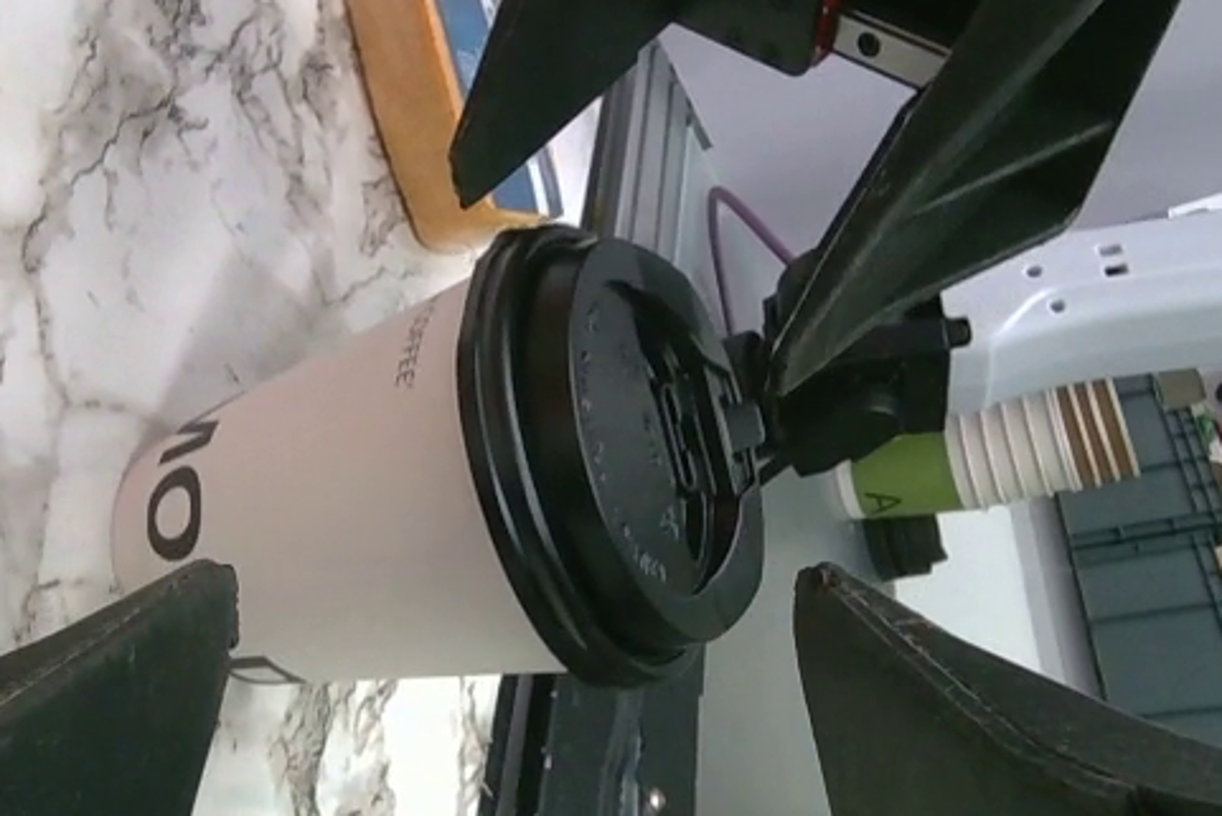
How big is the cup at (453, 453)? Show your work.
True size: about 13.1 cm
Opposite edges: (149, 449), (752, 458)
Apparent size = sqrt((752 - 149)^2 + (458 - 449)^2) = 603 px
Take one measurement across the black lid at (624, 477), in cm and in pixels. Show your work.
True size: about 8.1 cm
Opposite edges: (559, 229), (675, 669)
Apparent size = sqrt((675 - 559)^2 + (669 - 229)^2) = 455 px
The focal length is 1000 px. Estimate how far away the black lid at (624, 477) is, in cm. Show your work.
Distance = focal length * true size / apparent size = 1000 * 8.1 / 455 = 17.8 cm
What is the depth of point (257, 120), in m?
0.29
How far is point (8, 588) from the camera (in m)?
0.19
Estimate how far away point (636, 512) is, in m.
0.17
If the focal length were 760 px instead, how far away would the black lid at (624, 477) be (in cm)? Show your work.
Distance = focal length * true size / apparent size = 760 * 8.1 / 455 = 13.5 cm
